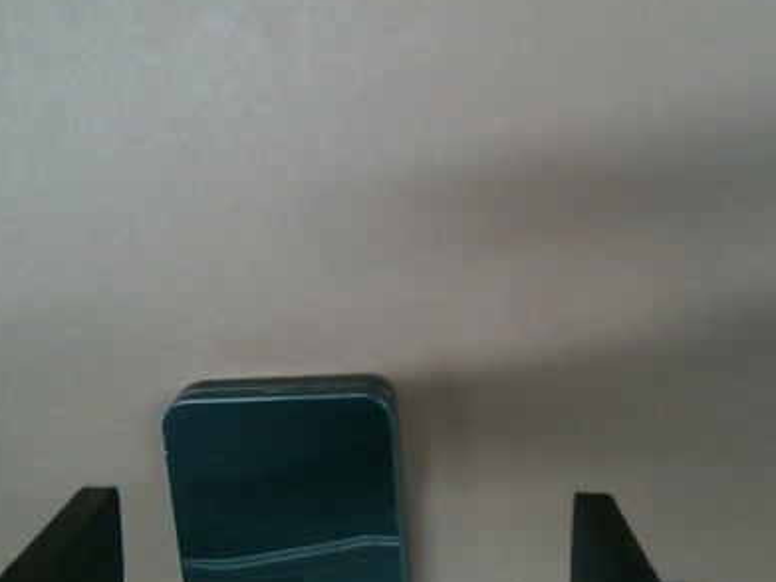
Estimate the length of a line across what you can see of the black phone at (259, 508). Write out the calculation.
Real size ≈ 7.2 cm
Edges: (173, 511), (403, 504)
Size in pixels = √((403 − 173)² + (511 − 504)²) = 230 px
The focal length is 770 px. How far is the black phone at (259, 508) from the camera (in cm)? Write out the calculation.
Distance from the camera = focal length × real size / size in pixels = 770 × 7.2 / 230 = 24.1 cm
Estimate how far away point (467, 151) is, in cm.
23.1
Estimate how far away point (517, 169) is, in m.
0.231
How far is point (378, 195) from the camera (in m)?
0.235
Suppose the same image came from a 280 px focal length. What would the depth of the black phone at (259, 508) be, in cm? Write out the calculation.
Distance from the camera = focal length × real size / size in pixels = 280 × 7.2 / 230 = 8.8 cm
